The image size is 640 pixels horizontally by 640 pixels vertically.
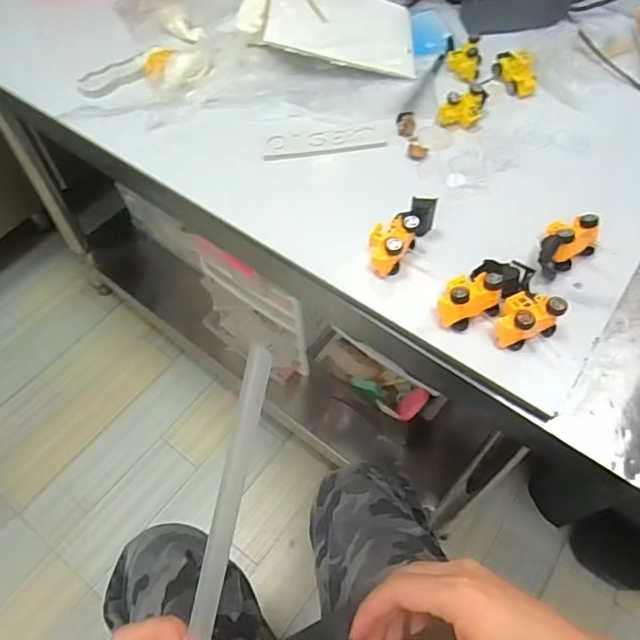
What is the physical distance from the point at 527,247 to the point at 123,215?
1.033 metres

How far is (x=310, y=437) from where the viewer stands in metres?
1.075

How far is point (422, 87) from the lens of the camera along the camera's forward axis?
61.3cm

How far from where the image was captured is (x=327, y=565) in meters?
0.664

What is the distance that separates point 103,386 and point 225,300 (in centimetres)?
42.7

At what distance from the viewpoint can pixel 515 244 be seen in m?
0.486

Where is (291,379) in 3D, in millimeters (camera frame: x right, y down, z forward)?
(-60, 125, 1104)

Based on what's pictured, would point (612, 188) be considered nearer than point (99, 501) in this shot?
Yes

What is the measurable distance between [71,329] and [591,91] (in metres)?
1.253

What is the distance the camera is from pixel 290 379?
110.4 cm

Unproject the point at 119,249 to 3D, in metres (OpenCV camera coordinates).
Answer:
(-0.483, -0.170, 1.270)

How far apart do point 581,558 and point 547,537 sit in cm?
6.8

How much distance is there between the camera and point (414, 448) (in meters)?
1.084

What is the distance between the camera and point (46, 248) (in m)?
1.415

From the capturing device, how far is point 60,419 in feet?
3.911

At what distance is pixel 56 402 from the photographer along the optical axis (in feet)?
3.966

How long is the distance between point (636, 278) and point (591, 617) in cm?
85.0

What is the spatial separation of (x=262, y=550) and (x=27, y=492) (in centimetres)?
52.2

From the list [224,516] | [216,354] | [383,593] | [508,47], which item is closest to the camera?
[224,516]

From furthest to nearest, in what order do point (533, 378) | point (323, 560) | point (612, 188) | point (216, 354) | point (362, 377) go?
1. point (216, 354)
2. point (362, 377)
3. point (323, 560)
4. point (612, 188)
5. point (533, 378)

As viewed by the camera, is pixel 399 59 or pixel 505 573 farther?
pixel 505 573

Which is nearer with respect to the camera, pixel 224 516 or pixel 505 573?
pixel 224 516

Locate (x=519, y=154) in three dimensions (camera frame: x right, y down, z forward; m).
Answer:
(0.209, -0.174, 0.554)
